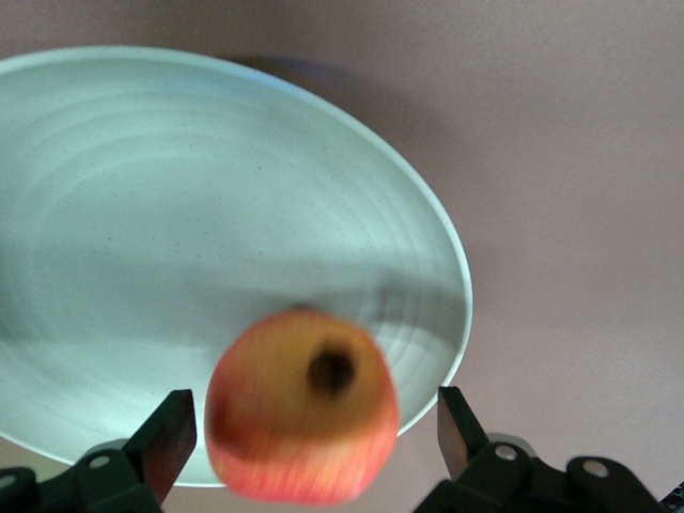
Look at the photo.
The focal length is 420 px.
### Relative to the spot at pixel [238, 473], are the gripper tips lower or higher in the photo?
In the photo, the gripper tips appear higher than the spot at pixel [238, 473].

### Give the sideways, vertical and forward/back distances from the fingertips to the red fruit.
I'd say 0.4 centimetres to the left, 0.9 centimetres up and 1.7 centimetres back.

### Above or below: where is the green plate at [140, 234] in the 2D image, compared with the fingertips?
In the 2D image, the green plate at [140, 234] is above the fingertips.

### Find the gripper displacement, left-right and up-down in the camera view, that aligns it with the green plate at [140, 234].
6.8 centimetres to the left and 6.9 centimetres up should do it.

